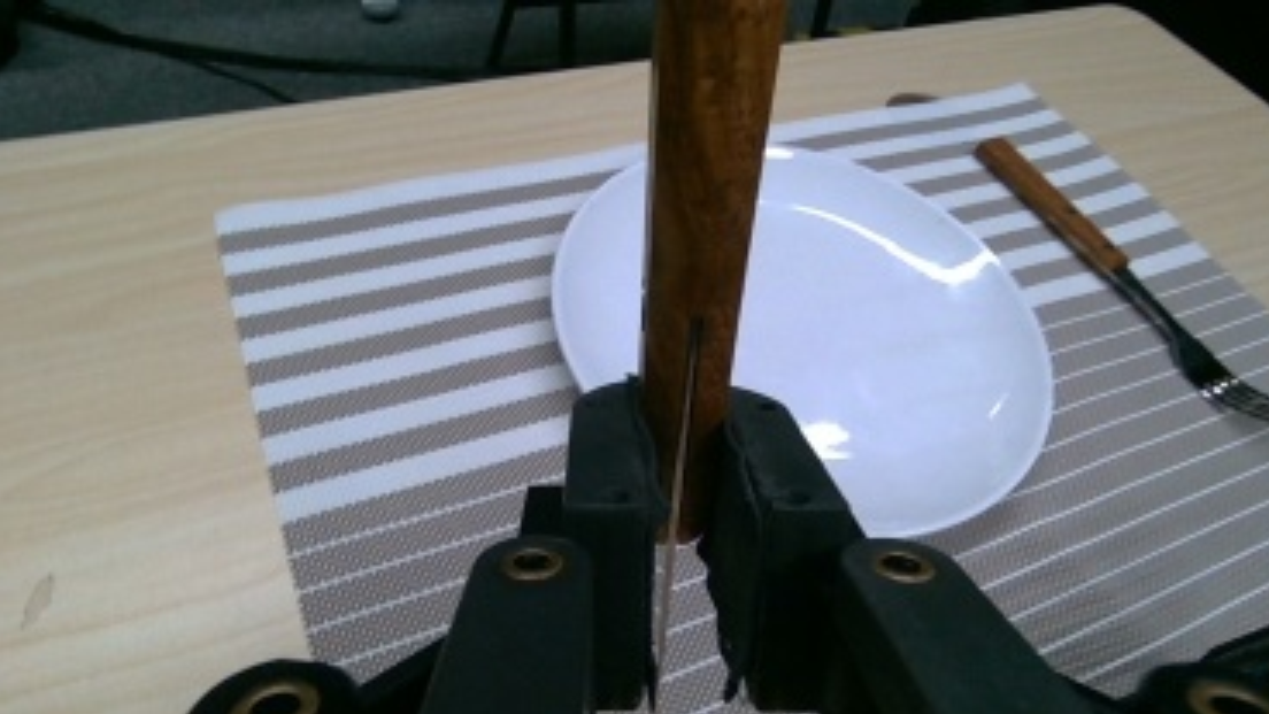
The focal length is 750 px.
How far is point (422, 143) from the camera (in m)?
0.352
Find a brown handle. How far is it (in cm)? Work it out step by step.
Position in the image: (998, 153)
Edges: (985, 142), (1118, 268)
Span in the image = √((1118 − 985)² + (268 − 142)²) = 183 px
Physical span ≈ 9.5 cm
Depth = focal length × physical span ÷ span in the image = 750 × 9.5 ÷ 183 = 38.9 cm
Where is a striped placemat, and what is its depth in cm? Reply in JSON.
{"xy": [1163, 539], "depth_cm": 27.8}
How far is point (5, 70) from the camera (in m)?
1.290
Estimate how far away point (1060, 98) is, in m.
0.448
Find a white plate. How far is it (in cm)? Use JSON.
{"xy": [891, 339], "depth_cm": 31.1}
